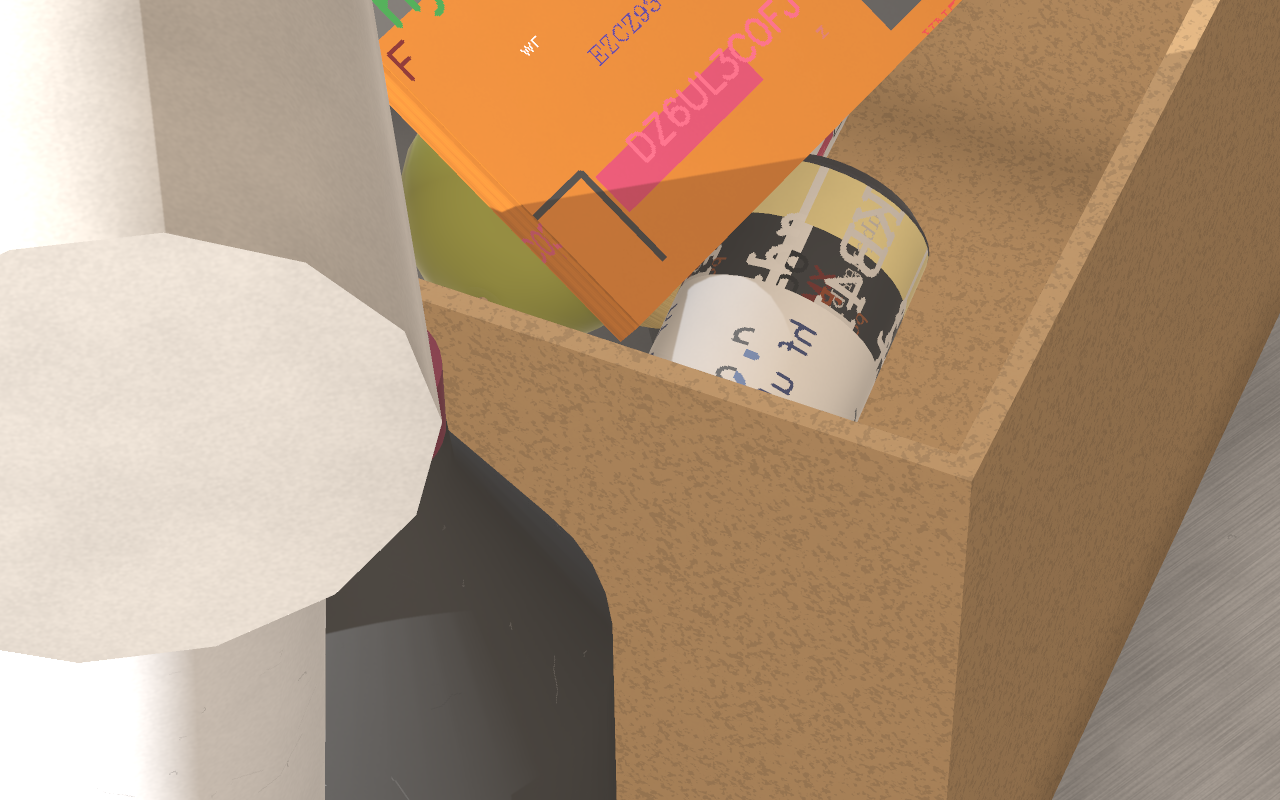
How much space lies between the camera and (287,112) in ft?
1.658

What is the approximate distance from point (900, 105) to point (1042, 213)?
0.055 meters

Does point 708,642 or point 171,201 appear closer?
point 171,201

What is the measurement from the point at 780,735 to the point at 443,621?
0.188 meters

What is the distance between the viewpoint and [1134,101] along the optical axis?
115.6 centimetres

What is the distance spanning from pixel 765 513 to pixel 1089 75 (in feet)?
1.081

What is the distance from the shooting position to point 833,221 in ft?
3.274

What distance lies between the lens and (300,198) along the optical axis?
496 millimetres

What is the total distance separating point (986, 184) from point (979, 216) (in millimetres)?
13

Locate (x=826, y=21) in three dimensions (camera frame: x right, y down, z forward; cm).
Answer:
(4.4, -9.0, 97.6)

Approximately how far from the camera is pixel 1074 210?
117.7 centimetres

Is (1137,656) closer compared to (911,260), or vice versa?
(911,260)

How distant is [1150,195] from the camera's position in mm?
914

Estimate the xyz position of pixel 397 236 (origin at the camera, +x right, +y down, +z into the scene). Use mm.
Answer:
(-30, -21, 519)

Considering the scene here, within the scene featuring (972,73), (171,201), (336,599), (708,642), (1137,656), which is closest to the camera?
(171,201)

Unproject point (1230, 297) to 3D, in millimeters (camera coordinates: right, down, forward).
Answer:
(152, -26, 1064)

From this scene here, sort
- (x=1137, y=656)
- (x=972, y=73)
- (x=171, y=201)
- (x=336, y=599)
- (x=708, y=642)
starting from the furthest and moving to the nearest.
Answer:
(x=972, y=73) → (x=1137, y=656) → (x=708, y=642) → (x=336, y=599) → (x=171, y=201)

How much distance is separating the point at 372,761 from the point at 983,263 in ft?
1.471

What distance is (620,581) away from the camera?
35.57 inches

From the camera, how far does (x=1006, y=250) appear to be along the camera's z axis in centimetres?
116.7

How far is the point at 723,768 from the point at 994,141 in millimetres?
310

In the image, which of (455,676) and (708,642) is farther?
(708,642)

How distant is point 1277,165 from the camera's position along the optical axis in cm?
106.9
